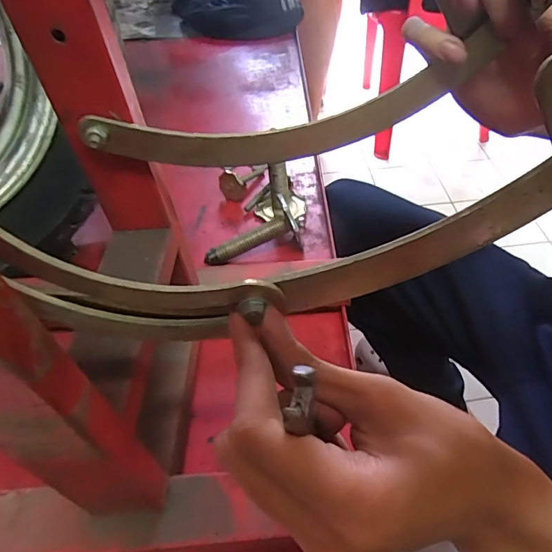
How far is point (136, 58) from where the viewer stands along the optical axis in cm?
83.3

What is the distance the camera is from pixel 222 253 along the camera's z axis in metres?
0.439

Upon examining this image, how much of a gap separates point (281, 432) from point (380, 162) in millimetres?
1421

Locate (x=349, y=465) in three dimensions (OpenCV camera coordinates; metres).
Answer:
(0.024, 0.059, 0.136)

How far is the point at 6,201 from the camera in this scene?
0.404 m

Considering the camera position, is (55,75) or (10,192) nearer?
(55,75)

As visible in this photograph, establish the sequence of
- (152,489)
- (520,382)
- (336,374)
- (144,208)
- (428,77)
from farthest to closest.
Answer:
(520,382)
(144,208)
(152,489)
(428,77)
(336,374)

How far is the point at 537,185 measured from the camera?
141 mm

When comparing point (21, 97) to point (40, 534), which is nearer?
point (40, 534)

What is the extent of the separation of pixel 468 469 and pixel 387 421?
3.6 centimetres

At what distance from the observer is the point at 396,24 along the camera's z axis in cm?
124.2

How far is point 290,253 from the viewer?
447mm

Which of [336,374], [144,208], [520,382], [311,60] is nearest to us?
[336,374]

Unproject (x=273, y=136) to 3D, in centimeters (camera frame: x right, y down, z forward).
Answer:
(0.1, -8.0, 25.7)

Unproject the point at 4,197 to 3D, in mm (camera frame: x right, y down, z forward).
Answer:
(-220, -65, 403)

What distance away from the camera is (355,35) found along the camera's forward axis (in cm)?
164.0

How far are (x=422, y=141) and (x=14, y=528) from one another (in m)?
1.313

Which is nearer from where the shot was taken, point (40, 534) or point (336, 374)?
point (336, 374)

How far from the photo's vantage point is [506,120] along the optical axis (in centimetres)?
27.0

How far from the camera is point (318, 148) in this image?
10.15 inches

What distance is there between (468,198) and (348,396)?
1293mm

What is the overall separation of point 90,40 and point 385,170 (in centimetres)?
127.5

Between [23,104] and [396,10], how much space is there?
3.728 feet
